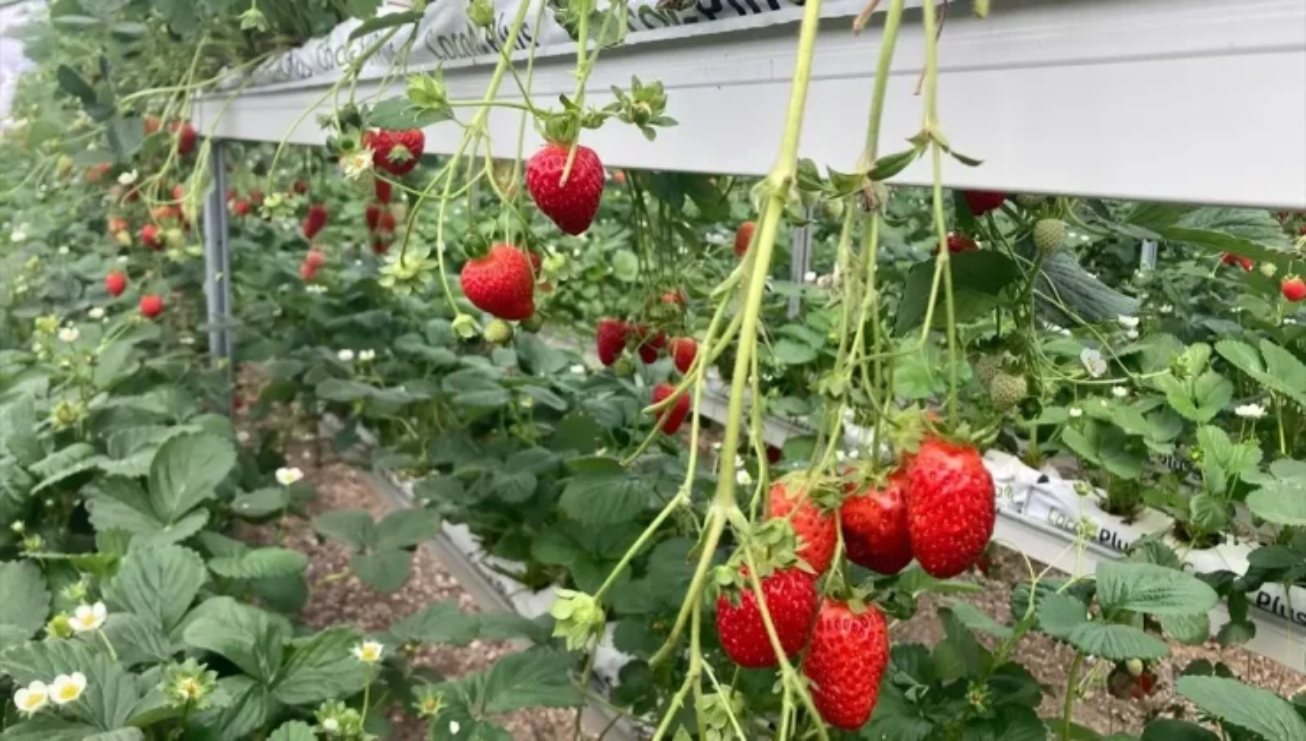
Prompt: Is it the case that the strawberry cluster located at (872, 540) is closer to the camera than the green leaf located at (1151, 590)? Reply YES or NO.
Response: YES

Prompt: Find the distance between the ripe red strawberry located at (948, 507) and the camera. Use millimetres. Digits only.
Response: 468

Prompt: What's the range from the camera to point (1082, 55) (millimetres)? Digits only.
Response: 471

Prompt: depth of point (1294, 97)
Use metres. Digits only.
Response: 0.418

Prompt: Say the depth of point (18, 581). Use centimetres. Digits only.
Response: 103.1

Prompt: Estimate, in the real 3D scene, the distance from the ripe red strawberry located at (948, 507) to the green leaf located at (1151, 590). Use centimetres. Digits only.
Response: 31.1

